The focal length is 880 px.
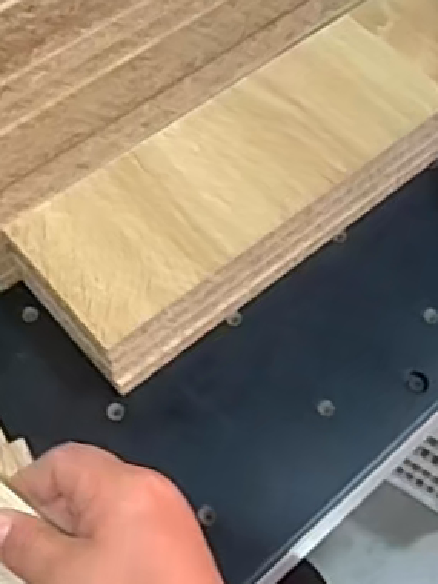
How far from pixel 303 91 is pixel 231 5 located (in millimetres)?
69

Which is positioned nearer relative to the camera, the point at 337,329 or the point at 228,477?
the point at 228,477

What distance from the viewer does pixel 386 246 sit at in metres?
0.512

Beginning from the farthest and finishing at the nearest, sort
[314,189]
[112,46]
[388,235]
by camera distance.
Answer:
[388,235] → [314,189] → [112,46]

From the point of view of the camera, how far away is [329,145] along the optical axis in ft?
1.571

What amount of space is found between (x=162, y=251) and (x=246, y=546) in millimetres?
151

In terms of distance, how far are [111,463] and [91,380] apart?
4.72 inches

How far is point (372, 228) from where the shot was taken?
1.698 ft

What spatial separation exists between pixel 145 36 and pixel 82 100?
44mm

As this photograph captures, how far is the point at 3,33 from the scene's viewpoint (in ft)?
1.203

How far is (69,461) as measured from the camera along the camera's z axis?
0.357 m

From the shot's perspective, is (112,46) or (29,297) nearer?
(112,46)

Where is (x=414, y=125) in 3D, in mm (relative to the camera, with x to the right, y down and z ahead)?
(110, -94, 489)

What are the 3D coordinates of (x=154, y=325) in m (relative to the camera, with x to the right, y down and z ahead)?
(-0.032, 0.016, 0.435)

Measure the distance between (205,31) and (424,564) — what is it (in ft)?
3.503

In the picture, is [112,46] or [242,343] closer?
[112,46]

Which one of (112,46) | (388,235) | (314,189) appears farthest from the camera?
(388,235)

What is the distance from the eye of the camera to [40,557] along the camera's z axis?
0.332 m

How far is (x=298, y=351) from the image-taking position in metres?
0.479

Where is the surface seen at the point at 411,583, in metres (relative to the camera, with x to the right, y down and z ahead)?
(0.286, 0.433, 1.306)

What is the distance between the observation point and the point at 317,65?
50.5 cm

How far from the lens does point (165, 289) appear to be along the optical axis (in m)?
0.436

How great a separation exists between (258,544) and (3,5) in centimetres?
27.1
